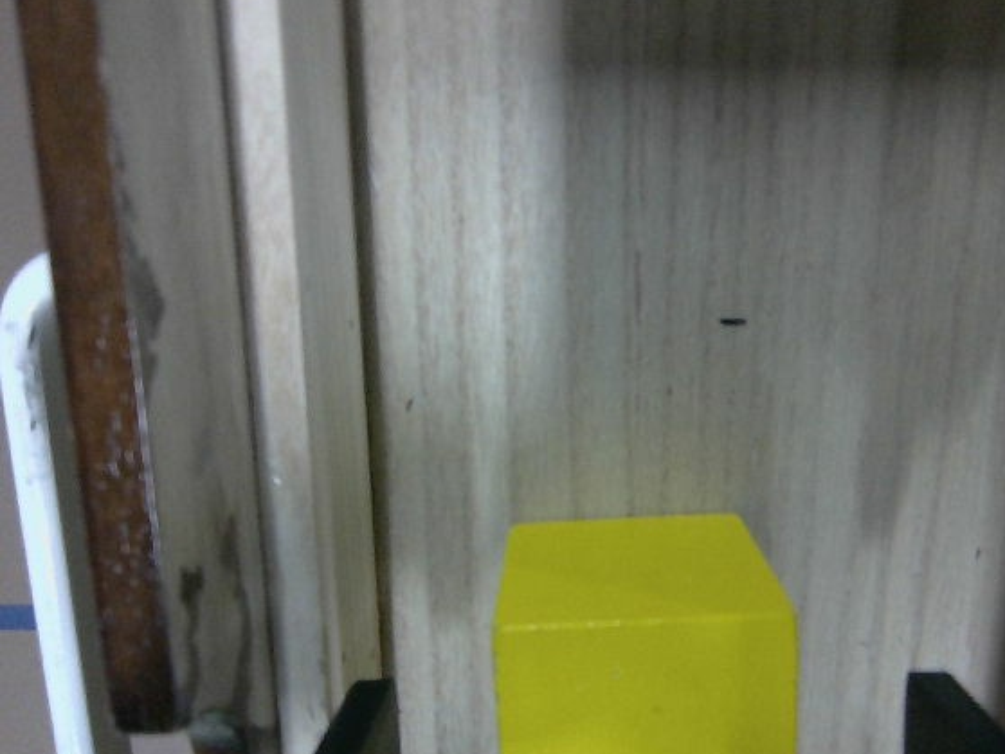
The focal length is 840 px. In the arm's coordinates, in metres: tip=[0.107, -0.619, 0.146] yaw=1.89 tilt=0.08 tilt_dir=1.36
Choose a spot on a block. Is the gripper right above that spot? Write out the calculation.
Block: pixel (647, 672)
Going straight down, the gripper lands at: (646, 694)
Error right in the picture ~ -0.003 m
Error up in the picture ~ 0.018 m
Picture right, in the arm's axes = (cos(yaw), sin(yaw)) = (cos(1.89), sin(1.89)) = (-0.314, 0.949)
Picture up, in the arm's axes = (-sin(yaw), cos(yaw)) = (-0.949, -0.314)
Move = error right * picture right + error up * picture up = -0.003 * (-0.314, 0.949) + 0.018 * (-0.949, -0.314) = (-0.016, -0.008) m
New position = tip + move = (0.107, -0.619) + (-0.016, -0.008) = (0.091, -0.627) m
Distance to move = sqrt((-0.016)**2 + (-0.008)**2) = 0.018 m
Lined up (within 0.02 m)? 0.018 < 0.02, so yes
